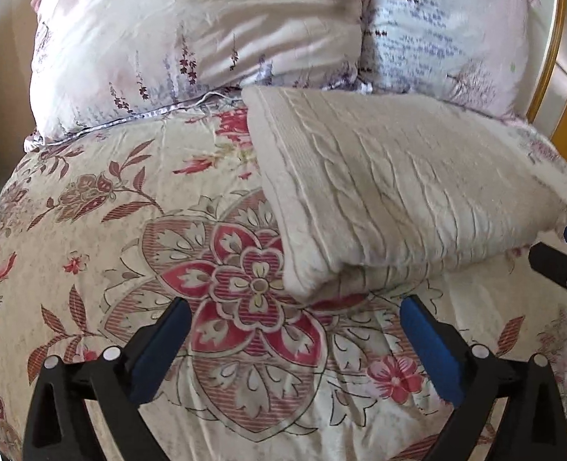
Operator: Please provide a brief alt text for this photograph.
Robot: Cream knitted fabric on a floral bedspread
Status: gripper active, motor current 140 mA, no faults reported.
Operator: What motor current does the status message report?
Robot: The status message reports a motor current of 140 mA.
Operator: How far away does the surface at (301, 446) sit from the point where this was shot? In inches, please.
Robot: 3.4 inches
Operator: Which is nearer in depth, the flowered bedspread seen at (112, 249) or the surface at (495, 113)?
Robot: the flowered bedspread seen at (112, 249)
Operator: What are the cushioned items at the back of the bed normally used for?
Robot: Resting one's head
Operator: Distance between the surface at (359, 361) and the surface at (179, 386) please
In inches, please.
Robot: 3.7 inches
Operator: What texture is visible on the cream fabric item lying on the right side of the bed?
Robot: It has a cable-knit texture with raised, twisted lines.
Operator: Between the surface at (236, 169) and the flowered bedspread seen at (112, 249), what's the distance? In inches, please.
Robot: 4.7 inches
